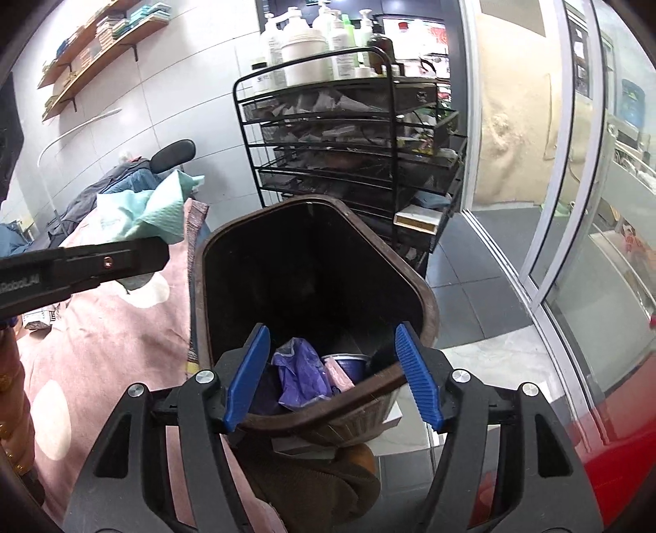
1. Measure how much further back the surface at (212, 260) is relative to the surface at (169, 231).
The surface at (212, 260) is 21.3 cm farther back.
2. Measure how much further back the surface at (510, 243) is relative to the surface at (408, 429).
The surface at (510, 243) is 52.3 cm farther back.
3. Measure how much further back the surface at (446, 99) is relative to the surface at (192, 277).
The surface at (446, 99) is 81.0 cm farther back.
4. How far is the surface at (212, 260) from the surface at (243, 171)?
roughly 111.6 cm
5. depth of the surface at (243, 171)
Roughly 125.7 cm.
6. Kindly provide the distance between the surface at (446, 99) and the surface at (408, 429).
Roughly 155.4 cm in a straight line.
